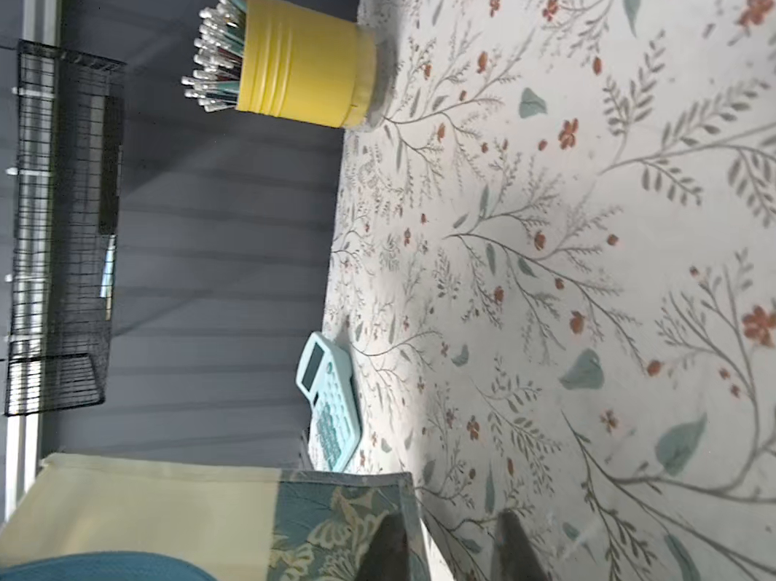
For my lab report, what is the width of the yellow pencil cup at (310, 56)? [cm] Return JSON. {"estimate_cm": 12.9}
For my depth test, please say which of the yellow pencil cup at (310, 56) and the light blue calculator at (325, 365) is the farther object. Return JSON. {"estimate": "light blue calculator"}
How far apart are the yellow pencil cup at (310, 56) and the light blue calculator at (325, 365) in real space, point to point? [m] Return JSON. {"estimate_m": 0.342}
